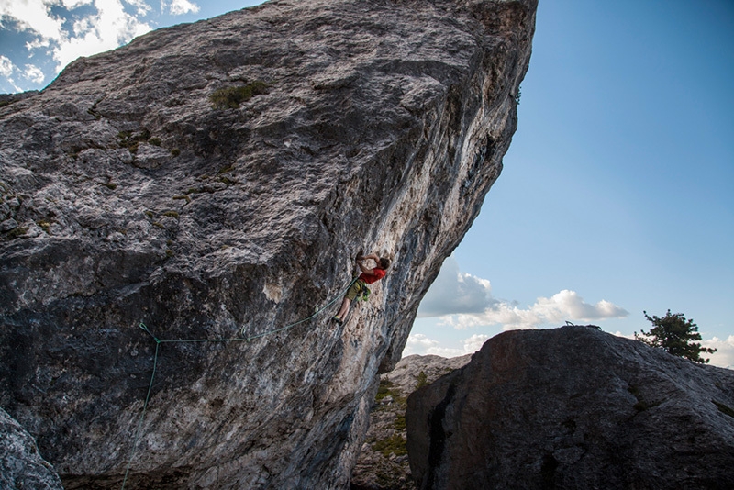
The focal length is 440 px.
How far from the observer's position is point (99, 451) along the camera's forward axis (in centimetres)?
762

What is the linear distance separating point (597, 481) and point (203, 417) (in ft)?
37.0

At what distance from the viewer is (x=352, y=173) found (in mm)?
10711

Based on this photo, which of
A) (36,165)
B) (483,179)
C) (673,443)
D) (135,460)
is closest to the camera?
(135,460)

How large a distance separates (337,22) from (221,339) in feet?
41.3

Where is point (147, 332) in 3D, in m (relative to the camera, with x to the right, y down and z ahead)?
(-4.07, 1.62, 8.14)

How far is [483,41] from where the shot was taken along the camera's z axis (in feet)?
52.6

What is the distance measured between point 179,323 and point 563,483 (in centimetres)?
1212

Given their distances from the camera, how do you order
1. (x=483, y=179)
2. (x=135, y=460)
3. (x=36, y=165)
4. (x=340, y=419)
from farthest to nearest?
(x=483, y=179)
(x=340, y=419)
(x=36, y=165)
(x=135, y=460)

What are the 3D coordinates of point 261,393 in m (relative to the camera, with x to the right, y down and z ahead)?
(-2.34, 3.28, 9.71)

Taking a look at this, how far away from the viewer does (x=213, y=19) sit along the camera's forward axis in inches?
679

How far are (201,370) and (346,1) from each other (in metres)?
15.1

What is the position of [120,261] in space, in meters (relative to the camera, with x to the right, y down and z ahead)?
(-4.72, 0.31, 8.41)

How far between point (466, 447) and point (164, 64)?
656 inches

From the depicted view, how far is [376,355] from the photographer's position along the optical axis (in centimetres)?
1631

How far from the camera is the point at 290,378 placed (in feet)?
34.1

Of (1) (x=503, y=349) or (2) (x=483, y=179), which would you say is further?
(2) (x=483, y=179)

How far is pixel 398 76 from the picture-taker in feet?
43.8

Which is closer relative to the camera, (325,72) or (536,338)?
(325,72)

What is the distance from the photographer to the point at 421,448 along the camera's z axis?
1822 cm

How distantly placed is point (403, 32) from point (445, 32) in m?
1.52

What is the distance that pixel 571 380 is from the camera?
15.2m
